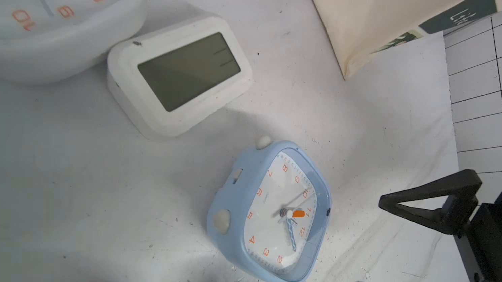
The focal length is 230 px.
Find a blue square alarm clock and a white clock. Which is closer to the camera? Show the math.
Blue square alarm clock: at (268, 213), depth ≈ 16.6 cm
White clock: at (179, 70), depth ≈ 14.0 cm
Compare the depths: 14.0 < 16.6
Answer: white clock
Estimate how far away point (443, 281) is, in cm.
45.4
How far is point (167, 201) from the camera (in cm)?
15.5
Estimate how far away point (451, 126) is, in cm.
57.4
